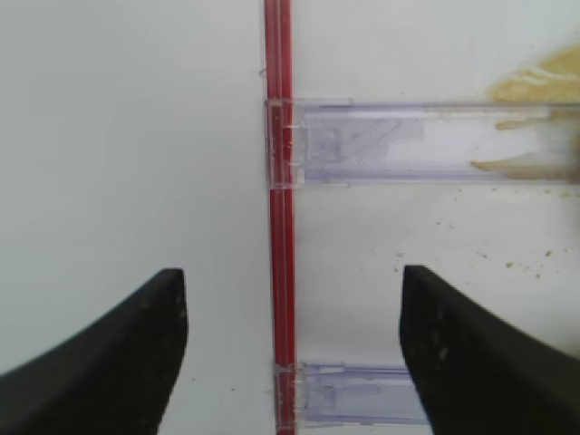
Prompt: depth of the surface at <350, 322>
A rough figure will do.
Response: Estimated at 23 centimeters.

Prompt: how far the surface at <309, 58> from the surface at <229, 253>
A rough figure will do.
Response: Around 10 centimeters, point to point.

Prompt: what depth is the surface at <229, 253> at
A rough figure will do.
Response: Its depth is about 22 centimeters.

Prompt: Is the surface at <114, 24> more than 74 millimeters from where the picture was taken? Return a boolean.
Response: true

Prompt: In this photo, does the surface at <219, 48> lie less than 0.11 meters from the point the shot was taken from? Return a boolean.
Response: false

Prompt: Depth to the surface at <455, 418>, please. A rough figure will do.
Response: Somewhere near 9 centimeters.

